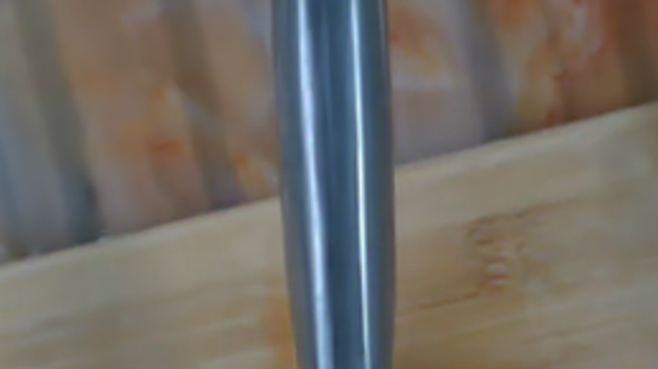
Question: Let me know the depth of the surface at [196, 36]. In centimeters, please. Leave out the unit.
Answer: 33.6

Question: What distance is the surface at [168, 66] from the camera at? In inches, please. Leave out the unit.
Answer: 13.2

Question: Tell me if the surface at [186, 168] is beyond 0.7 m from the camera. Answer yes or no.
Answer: no

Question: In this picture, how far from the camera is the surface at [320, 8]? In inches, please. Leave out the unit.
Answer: 5.5

